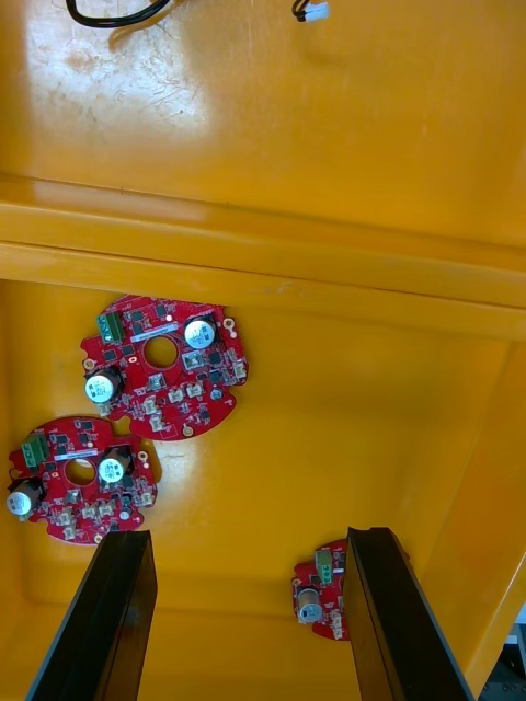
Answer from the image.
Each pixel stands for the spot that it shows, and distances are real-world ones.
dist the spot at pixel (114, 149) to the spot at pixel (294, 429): 0.19 meters
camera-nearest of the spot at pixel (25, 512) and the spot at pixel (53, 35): the spot at pixel (53, 35)
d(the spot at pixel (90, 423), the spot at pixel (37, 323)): 0.07 meters
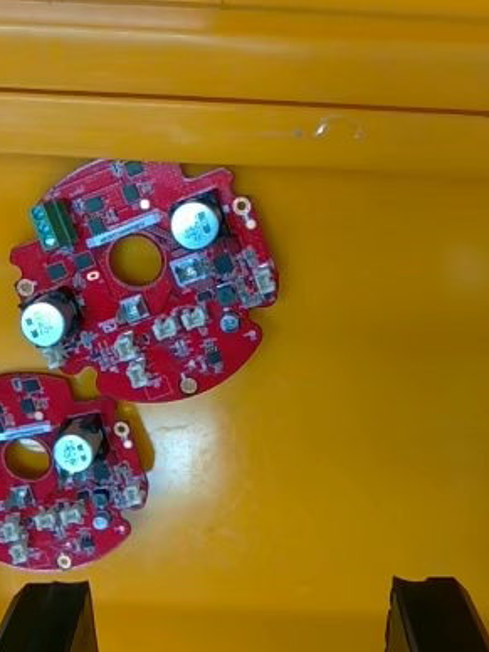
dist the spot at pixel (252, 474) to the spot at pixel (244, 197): 0.12 meters
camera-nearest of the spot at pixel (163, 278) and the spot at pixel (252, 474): the spot at pixel (163, 278)
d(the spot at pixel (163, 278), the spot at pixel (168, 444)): 0.08 meters
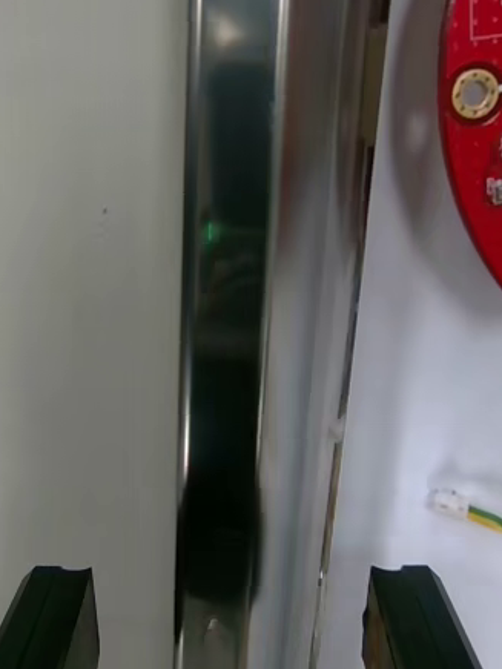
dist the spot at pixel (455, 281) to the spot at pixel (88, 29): 0.07 meters
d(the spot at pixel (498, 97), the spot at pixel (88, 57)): 0.06 meters
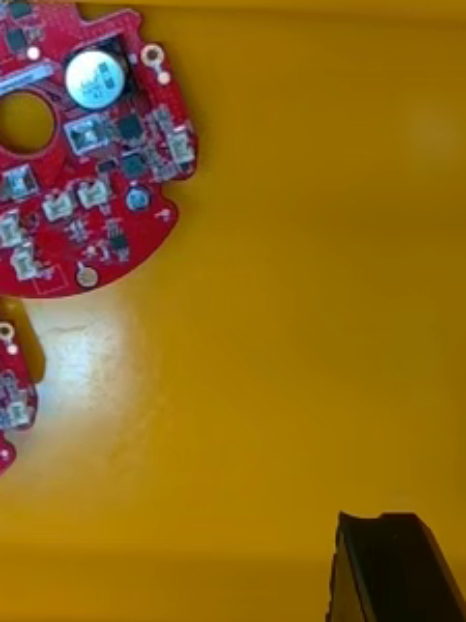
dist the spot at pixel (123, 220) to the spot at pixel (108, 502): 0.13 meters
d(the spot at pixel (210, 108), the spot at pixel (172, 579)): 0.20 meters
